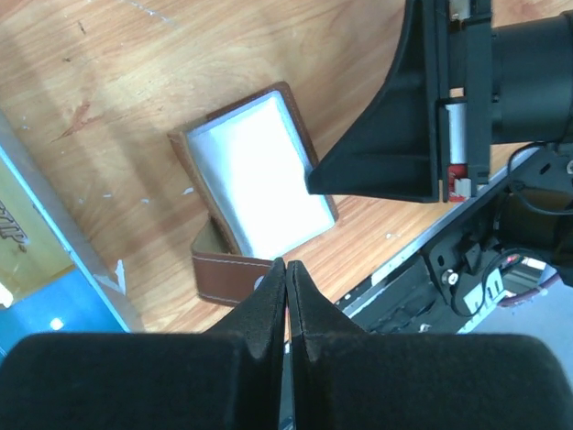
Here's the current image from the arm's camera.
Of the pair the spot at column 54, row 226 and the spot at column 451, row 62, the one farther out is the spot at column 451, row 62.
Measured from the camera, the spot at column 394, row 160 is 21.9 centimetres away.
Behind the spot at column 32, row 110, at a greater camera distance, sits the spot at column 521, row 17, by 12.5 centimetres.
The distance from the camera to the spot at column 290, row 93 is 25.8 centimetres.
